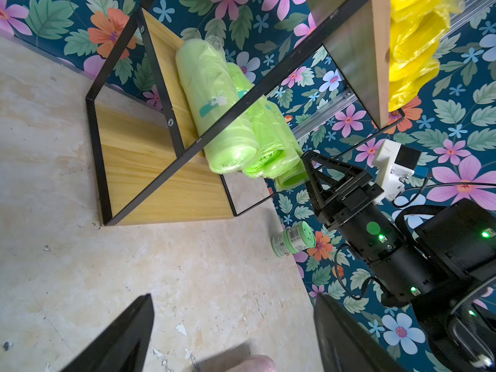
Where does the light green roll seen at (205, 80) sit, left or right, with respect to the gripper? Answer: Left
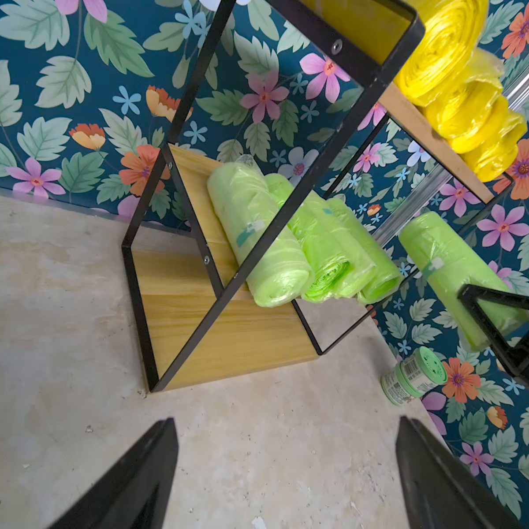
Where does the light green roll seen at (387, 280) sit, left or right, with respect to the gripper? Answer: Right
